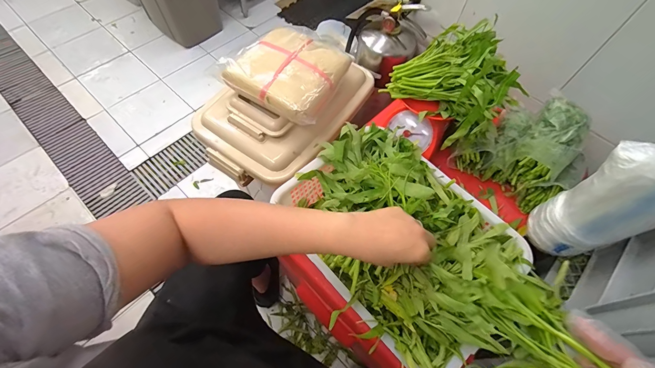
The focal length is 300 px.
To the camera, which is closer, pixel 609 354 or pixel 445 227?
pixel 609 354

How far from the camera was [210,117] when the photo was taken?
2.523 feet

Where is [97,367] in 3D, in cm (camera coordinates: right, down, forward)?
(-17.6, 14.1, 23.0)

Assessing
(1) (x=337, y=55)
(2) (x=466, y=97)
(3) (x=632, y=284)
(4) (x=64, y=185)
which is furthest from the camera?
(4) (x=64, y=185)

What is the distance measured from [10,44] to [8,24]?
0.131m

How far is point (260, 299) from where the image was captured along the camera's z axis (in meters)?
1.088

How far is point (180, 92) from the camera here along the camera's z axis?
1658mm

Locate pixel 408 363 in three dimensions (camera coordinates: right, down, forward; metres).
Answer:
(0.110, 0.246, 0.411)

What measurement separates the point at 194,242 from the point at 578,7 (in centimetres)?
85.1

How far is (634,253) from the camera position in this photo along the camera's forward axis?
0.459 metres

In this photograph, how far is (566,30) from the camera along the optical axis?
2.152 feet

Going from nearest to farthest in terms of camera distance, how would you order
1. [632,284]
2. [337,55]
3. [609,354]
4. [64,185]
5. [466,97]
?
[609,354], [632,284], [466,97], [337,55], [64,185]

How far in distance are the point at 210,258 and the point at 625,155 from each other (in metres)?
0.540

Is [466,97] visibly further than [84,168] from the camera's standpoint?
No

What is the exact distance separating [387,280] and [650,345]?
0.316 metres

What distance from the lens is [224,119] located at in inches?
29.51

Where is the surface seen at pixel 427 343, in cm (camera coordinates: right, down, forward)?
(15.3, 24.6, 46.3)

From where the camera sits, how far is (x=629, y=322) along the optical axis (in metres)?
0.385

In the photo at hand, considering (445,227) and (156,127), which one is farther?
(156,127)

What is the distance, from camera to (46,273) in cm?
22.7

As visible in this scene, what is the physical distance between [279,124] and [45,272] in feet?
1.755

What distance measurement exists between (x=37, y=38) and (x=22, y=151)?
113.0 centimetres

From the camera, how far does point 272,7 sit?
1973mm
